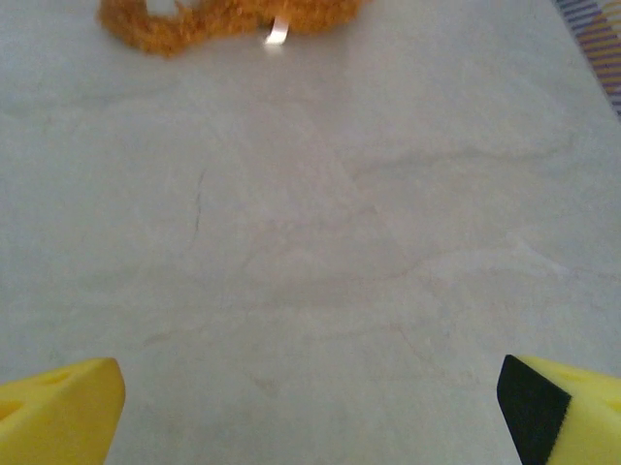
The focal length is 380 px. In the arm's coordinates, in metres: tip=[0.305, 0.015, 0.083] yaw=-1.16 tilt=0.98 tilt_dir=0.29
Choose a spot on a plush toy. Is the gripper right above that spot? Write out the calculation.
Plush toy: at (167, 36)
Spot straight below the gripper: (280, 405)
Offset right in the image ≈ -0.076 m
Offset up in the image ≈ 0.198 m
Image right, in the arm's axes = (cos(yaw), sin(yaw)) = (cos(-1.16), sin(-1.16)) = (0.399, -0.917)
Image up, in the arm's axes = (-sin(yaw), cos(yaw)) = (0.917, 0.399)
Move = offset right × image right + offset up × image up = -0.076 × (0.399, -0.917) + 0.198 × (0.917, 0.399) = (0.151, 0.149) m
Target = tip + move = (0.305, 0.015) + (0.151, 0.149) = (0.456, 0.164) m
Length of the move = √(0.151² + 0.149²) = 0.212 m
Lined up (within 0.02 m)? 0.212 ≥ 0.02, so no
